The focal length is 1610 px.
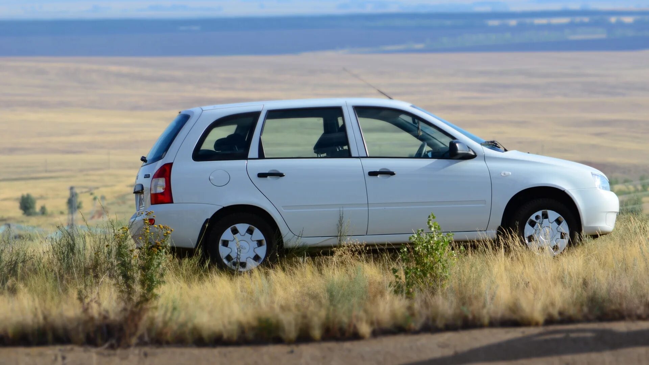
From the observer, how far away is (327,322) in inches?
412

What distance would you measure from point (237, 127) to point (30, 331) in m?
4.22

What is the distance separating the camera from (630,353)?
377 inches

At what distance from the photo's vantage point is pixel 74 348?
9.99 metres

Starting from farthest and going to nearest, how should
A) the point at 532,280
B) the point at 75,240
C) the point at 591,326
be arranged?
1. the point at 75,240
2. the point at 532,280
3. the point at 591,326

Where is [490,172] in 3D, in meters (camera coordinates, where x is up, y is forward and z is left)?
(0.09, 14.18, -1.46)

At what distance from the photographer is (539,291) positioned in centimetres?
1184

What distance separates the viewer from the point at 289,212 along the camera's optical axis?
13.8 metres

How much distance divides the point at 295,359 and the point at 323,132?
196 inches

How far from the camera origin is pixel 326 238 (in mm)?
14000

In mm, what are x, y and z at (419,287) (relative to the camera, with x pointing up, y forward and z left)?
(-792, 12195, -722)

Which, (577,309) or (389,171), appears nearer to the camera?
(577,309)

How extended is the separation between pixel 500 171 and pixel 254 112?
2.23 meters

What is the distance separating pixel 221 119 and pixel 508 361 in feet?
17.2

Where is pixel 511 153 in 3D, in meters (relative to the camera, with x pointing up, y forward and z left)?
(0.27, 14.62, -1.70)

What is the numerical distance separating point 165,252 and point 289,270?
1.16 m

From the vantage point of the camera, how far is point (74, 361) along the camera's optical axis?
31.4 ft

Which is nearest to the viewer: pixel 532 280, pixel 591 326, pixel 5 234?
pixel 591 326

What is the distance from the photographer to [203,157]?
542 inches

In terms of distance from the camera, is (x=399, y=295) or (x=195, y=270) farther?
(x=195, y=270)

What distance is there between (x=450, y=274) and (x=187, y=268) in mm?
2562

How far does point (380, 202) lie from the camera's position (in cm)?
1390
